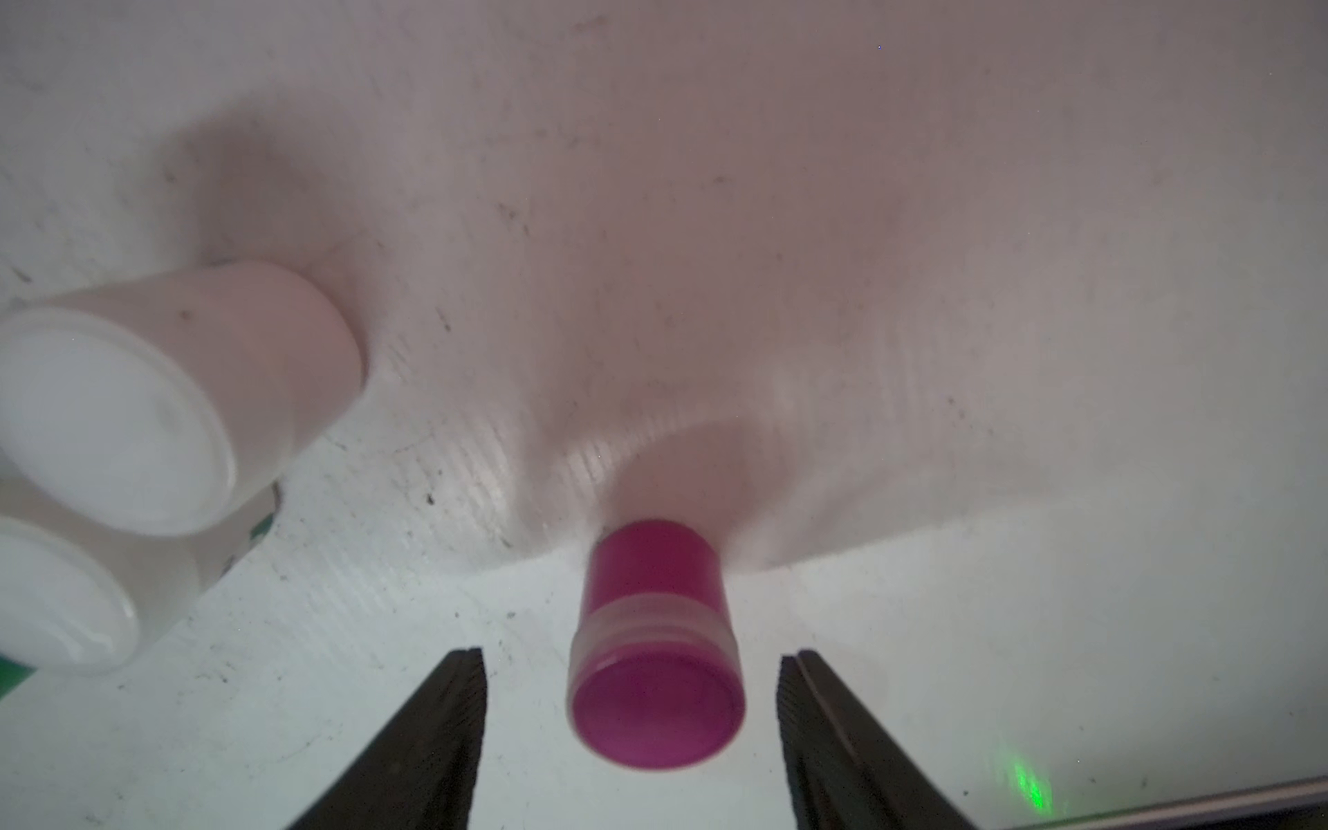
A grasp on the magenta can requires a jaw opening of about 3cm.
